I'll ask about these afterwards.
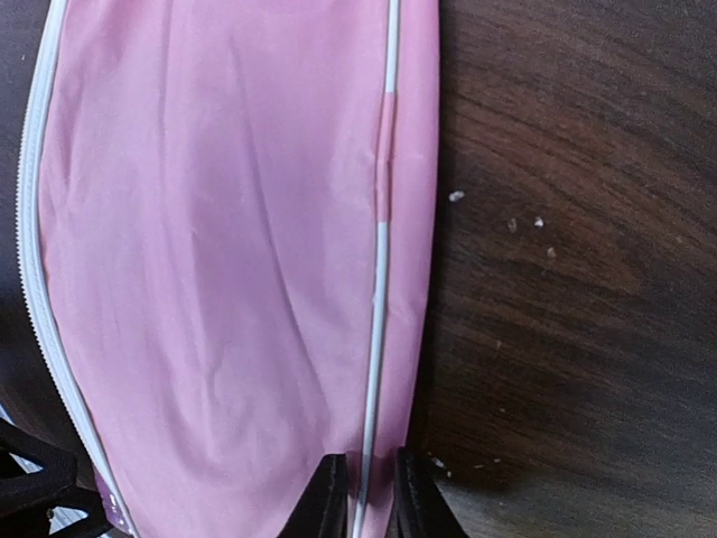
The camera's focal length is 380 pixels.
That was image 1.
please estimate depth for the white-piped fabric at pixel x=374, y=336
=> Around 3.8 in
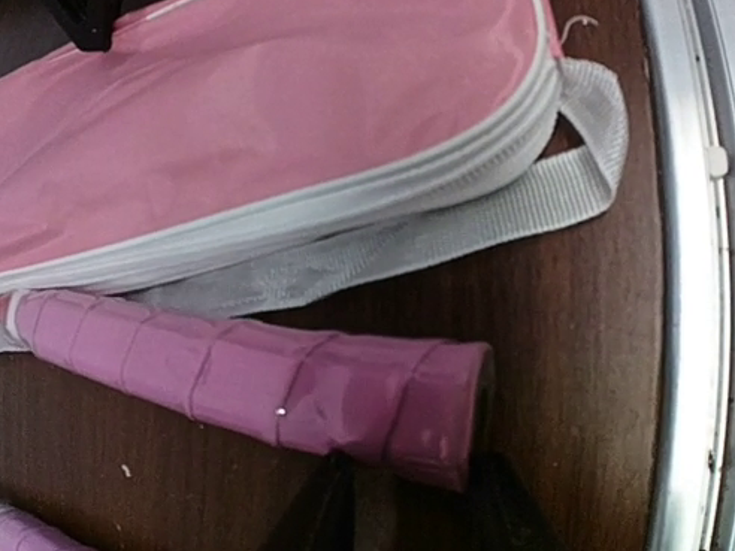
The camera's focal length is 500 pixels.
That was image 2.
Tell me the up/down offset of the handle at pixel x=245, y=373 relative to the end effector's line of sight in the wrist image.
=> Up 0.6 in
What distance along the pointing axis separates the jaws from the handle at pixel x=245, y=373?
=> Around 0.6 in
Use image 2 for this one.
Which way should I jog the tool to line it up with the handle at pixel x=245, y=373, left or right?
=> Left
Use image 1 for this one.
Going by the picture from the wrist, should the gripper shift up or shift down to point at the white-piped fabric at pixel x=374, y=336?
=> Up
